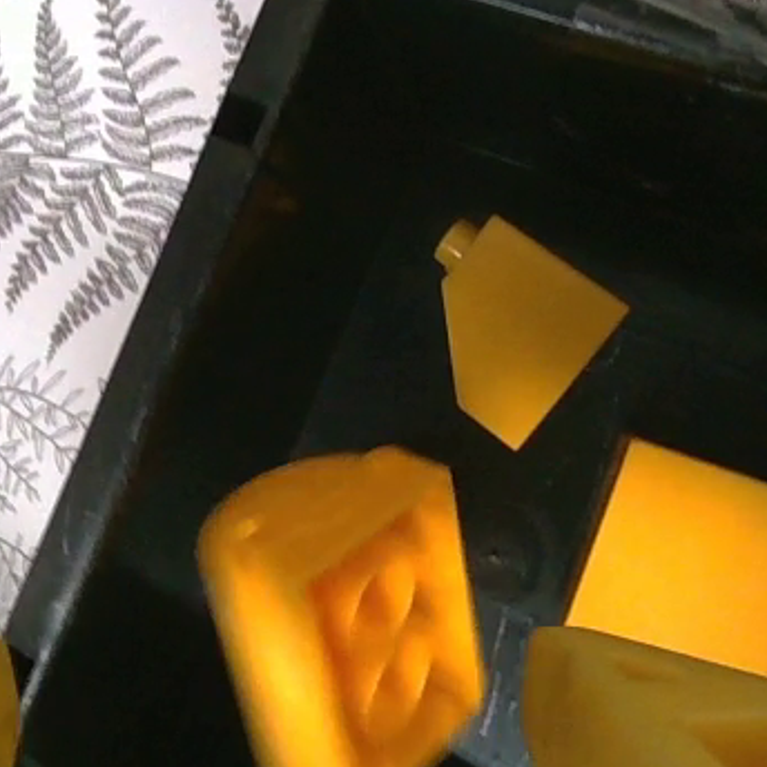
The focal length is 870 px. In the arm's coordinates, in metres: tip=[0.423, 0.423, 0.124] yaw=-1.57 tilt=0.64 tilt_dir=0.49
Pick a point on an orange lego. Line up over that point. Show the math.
Orange lego: at (333, 558)
Going straight down, the gripper lands at: (352, 609)
Gap right in the picture ≈ -0.003 m
Gap up in the picture ≈ 0.007 m
Picture right, in the arm's axes = (cos(yaw), sin(yaw)) = (cos(-1.57), sin(-1.57)) = (0.001, -1.000)
Picture up, in the arm's axes = (-sin(yaw), cos(yaw)) = (1.000, 0.001)
Move = gap right × picture right + gap up × picture up = -0.003 × (0.001, -1.000) + 0.007 × (1.000, 0.001) = (0.007, 0.003) m
Goal = tip + move = (0.423, 0.423) + (0.007, 0.003) = (0.430, 0.426) m
Distance to move = √(0.007² + 0.003²) = 0.008 m
Already lined up (within 0.02 m)? 0.008 < 0.02, so yes
